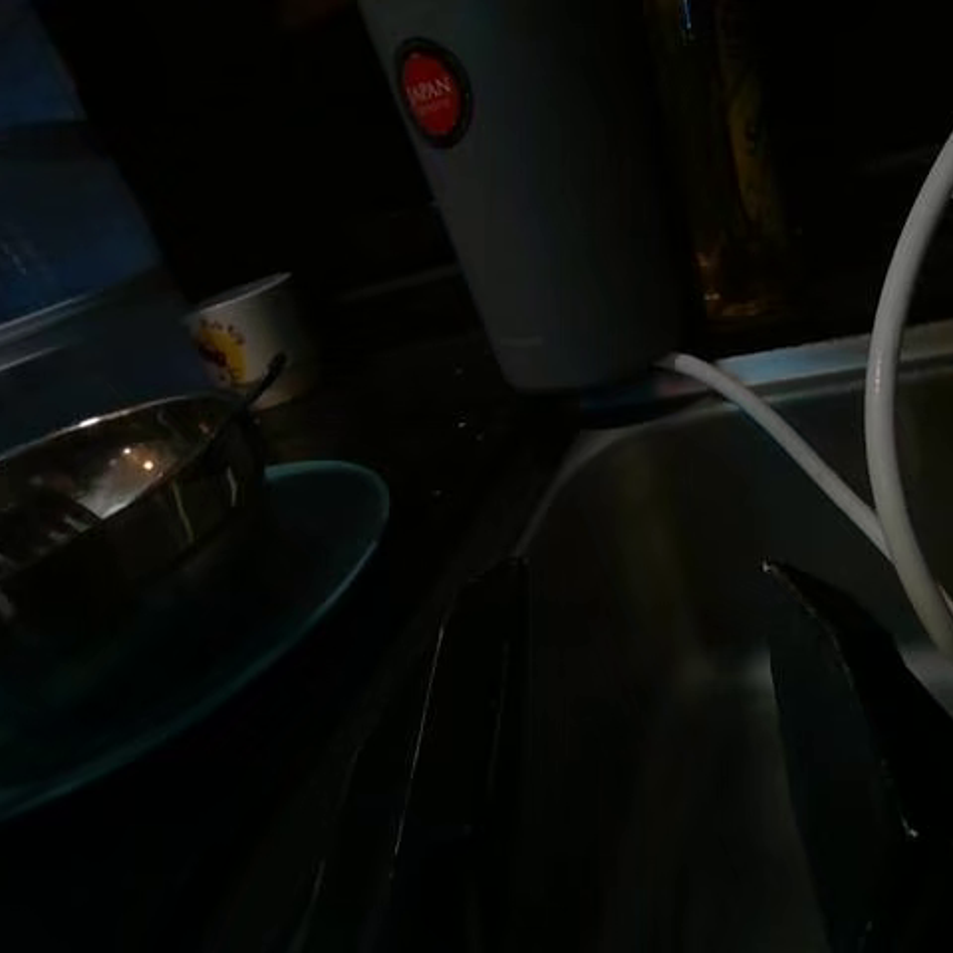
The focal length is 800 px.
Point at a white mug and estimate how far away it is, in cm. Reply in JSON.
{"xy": [249, 330], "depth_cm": 56.9}
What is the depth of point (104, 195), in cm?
55.7
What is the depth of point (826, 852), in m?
0.08
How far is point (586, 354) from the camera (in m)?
0.43
